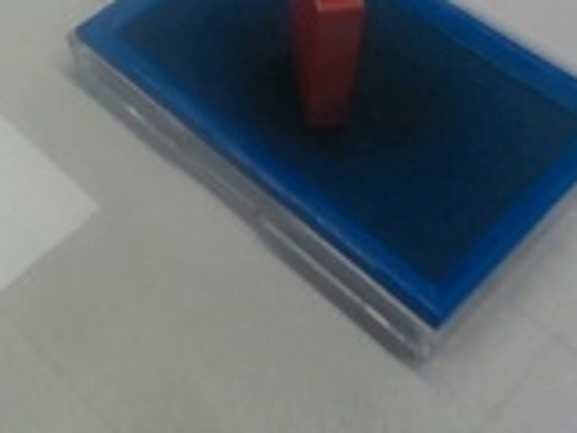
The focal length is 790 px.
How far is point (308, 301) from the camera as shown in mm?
201

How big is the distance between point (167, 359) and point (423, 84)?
10.1cm

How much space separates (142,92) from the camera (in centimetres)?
21.8

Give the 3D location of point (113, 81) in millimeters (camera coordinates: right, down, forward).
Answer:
(-51, -40, 226)

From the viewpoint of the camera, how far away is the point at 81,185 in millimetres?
217

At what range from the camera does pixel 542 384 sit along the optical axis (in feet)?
0.636

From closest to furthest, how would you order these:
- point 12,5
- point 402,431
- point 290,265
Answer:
point 402,431, point 290,265, point 12,5

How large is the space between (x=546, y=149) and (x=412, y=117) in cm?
3.4

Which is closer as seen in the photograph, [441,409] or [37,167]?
[441,409]

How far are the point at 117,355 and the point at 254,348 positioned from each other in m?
0.034

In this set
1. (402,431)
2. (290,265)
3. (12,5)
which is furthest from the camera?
(12,5)

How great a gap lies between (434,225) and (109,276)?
0.083 metres

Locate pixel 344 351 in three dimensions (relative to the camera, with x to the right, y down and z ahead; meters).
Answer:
(0.013, 0.033, 0.195)

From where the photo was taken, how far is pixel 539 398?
19.2 cm

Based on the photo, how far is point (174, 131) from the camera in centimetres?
21.8

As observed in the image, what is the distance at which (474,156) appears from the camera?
0.684 feet

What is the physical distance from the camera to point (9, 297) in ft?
0.651

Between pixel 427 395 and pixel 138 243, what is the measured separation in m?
0.083

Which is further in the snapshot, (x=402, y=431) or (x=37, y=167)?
(x=37, y=167)

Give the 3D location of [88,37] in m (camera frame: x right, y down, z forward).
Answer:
(-0.059, -0.052, 0.224)

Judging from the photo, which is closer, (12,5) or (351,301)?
(351,301)

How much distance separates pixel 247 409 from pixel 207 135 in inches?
2.84

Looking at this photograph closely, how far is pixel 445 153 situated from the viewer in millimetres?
208
